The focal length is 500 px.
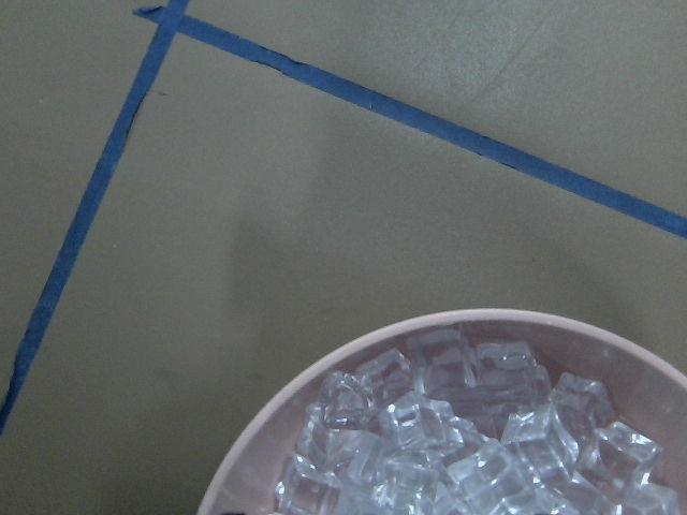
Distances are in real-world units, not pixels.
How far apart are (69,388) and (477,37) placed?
280mm

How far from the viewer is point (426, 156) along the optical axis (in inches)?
10.18

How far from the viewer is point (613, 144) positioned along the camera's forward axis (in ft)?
0.848

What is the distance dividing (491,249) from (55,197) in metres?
0.229

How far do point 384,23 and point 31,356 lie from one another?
9.96 inches

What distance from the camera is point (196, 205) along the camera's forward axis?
0.258 metres

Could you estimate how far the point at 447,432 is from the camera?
0.203m

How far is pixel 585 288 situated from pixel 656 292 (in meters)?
0.037

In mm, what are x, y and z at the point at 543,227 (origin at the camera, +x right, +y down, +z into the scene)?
(103, -15, 258)

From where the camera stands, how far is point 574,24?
0.851 ft

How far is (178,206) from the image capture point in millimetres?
258

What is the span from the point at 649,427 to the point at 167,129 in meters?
0.260

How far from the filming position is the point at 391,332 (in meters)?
0.160

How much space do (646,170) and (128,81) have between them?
27.5 cm

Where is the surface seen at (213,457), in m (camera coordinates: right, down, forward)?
(-0.068, 0.104, 0.256)

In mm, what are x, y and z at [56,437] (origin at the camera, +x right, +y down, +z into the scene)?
(-150, 94, 257)

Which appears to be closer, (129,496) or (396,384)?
(396,384)

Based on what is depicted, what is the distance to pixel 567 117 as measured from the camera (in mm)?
259

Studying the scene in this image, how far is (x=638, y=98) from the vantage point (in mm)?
259

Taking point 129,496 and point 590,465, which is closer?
point 590,465

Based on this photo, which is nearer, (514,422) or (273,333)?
(514,422)
